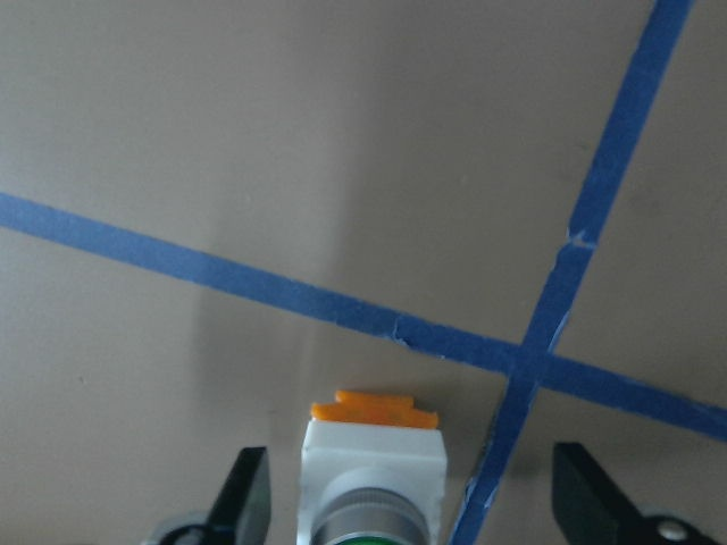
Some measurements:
**Question:** Of the point at (657, 497) and the spot near (373, 472), which has the smaller depth?
**Answer:** the spot near (373, 472)

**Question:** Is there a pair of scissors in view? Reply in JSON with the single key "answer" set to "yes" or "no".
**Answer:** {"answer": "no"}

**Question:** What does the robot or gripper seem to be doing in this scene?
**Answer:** moving over a marked surface

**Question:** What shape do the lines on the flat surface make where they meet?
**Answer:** a cross

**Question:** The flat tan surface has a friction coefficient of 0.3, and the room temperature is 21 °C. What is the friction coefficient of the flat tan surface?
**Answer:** 0.3

